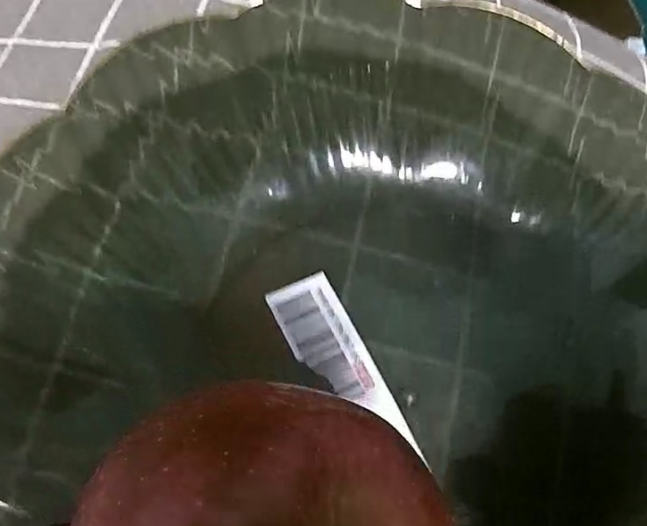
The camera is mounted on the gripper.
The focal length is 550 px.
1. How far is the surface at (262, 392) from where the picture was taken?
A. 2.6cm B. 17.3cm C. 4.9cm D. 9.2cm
D
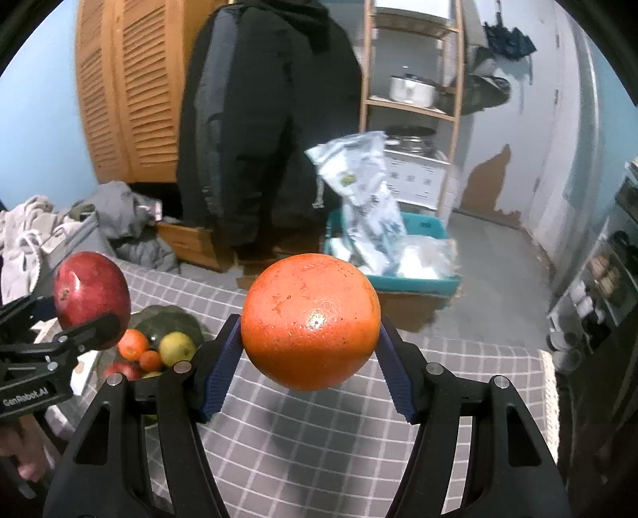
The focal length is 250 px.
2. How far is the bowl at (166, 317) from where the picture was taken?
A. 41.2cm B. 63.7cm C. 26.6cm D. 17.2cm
A
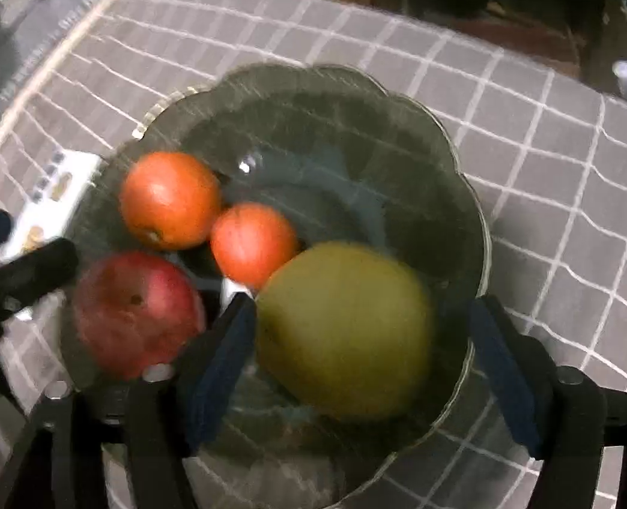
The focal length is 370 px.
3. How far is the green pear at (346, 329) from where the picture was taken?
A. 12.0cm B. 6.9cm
A
